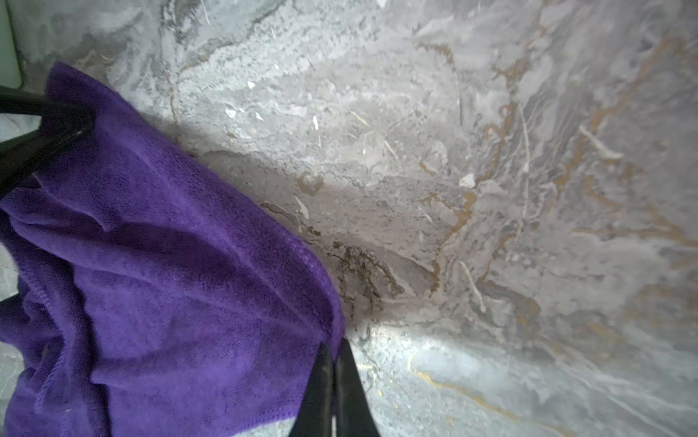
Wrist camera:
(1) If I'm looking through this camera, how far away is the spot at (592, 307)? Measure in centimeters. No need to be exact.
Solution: Depth: 10 cm.
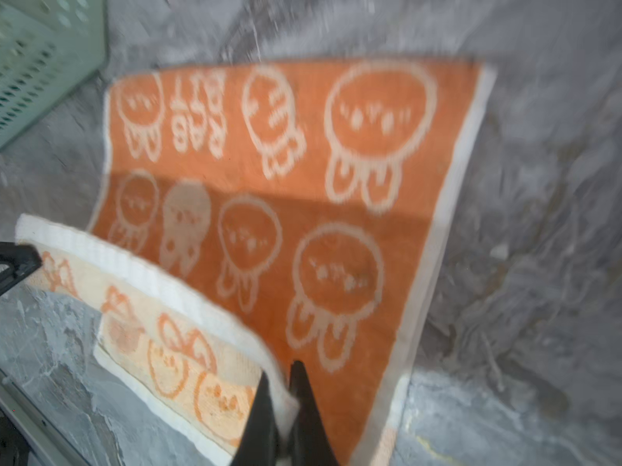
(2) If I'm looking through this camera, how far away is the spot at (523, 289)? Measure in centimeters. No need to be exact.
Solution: Depth: 12 cm.
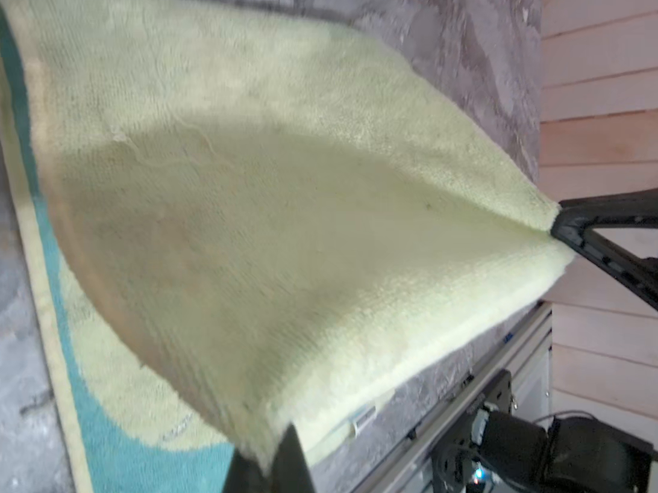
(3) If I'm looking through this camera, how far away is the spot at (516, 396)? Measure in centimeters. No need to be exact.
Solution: Depth: 63 cm.
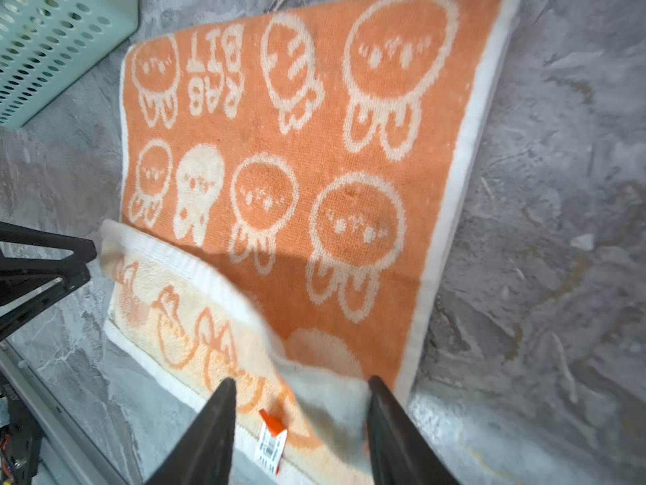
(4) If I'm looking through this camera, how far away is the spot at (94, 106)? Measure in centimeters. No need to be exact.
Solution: Depth: 26 cm.
